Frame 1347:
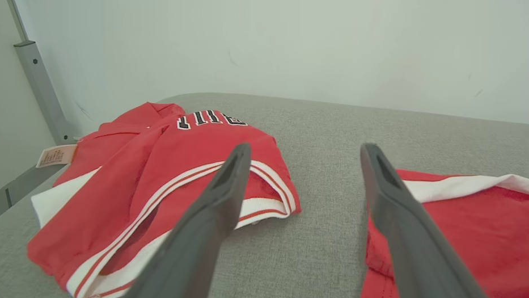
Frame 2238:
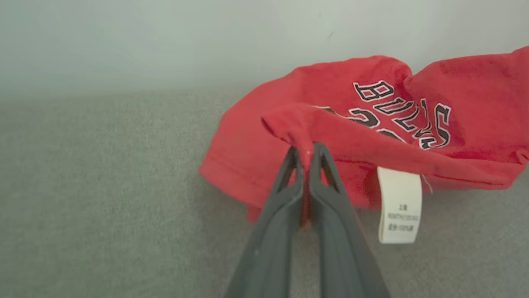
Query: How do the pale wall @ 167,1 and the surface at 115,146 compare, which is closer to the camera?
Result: The surface at 115,146.
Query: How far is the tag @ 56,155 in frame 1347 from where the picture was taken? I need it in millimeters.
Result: Around 297 millimeters.
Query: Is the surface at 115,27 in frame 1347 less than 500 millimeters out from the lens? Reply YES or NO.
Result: NO.
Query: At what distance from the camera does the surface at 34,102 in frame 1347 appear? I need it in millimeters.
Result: Around 725 millimeters.
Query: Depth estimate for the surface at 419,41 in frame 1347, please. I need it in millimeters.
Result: Around 504 millimeters.
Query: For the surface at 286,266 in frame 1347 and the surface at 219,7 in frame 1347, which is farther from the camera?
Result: The surface at 219,7 in frame 1347.
